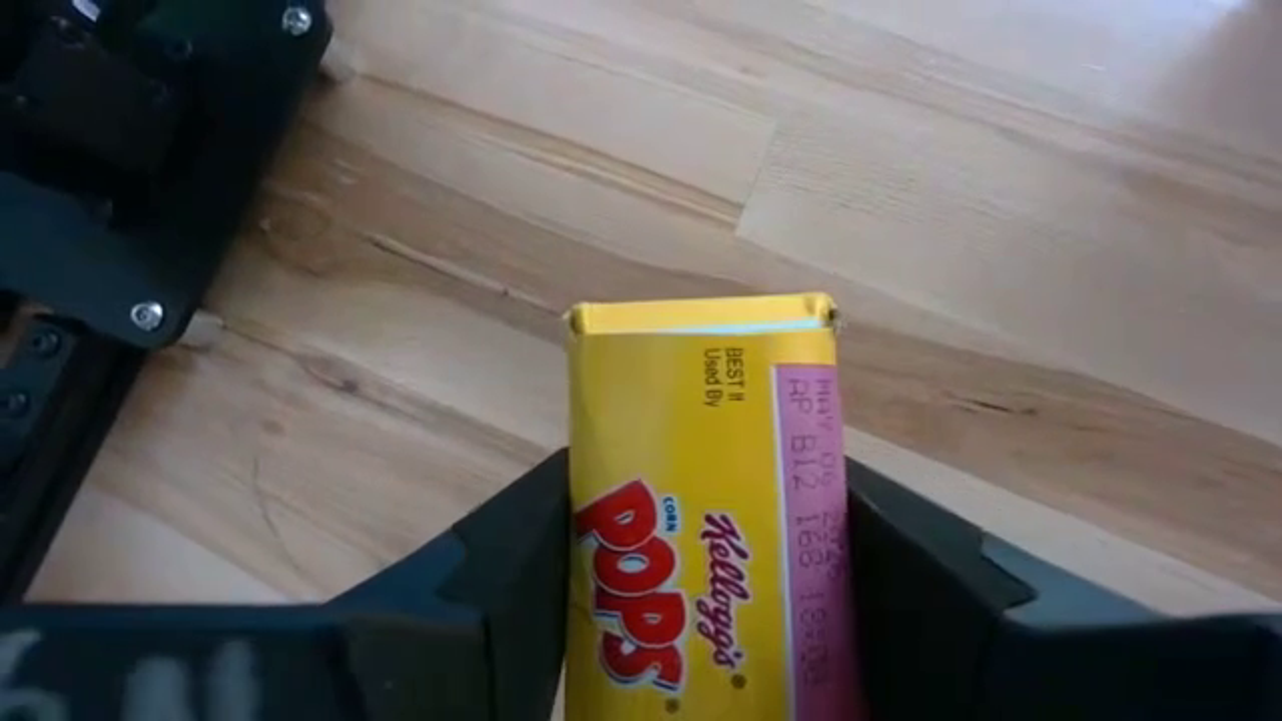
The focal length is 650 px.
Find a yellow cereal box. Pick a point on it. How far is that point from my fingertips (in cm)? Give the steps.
Where the fingertips would meet: at (705, 479), depth ≈ 11.0 cm
Yellow cereal box: at (710, 639), depth ≈ 7.7 cm
Ahead = object depth - fingertip depth = 7.7 - 11.0 = -3.3 cm
Right of the fingertips ≈ -0.2 cm
Down from the fingertips ≈ 1.4 cm
Total distance = sqrt(ahead^2 + right^2 + down^2) = sqrt((-3.3)^2 + (-0.2)^2 + 1.4^2) = 3.6 cm
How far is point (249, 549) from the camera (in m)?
0.215
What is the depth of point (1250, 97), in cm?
21.0
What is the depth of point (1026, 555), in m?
0.069
